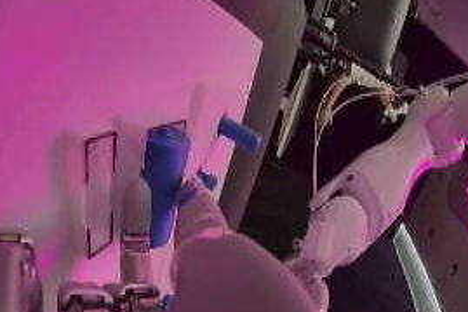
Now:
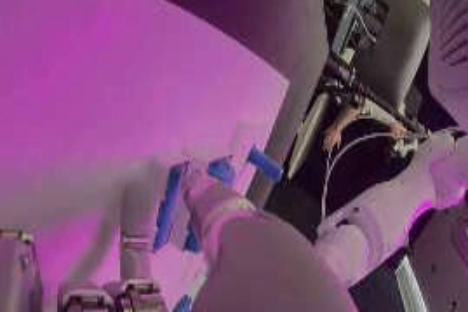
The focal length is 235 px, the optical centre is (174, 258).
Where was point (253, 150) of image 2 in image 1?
[225, 118]
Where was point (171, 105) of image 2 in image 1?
[86, 61]
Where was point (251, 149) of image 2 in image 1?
[222, 116]
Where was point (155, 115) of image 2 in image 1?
[62, 76]
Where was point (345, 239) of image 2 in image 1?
[340, 212]
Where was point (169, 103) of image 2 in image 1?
[82, 59]
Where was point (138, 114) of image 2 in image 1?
[32, 77]
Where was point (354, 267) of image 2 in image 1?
[352, 240]
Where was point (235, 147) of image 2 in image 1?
[200, 115]
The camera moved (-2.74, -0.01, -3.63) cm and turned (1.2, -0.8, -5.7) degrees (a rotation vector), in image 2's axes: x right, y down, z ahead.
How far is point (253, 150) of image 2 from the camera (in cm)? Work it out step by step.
In image 1: (225, 118)
Lens distortion: too large to triangulate
Depth ≈ 25.0 cm
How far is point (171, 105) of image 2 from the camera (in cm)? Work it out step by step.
In image 1: (86, 61)
Lens distortion: too large to triangulate
Depth ≈ 12.0 cm
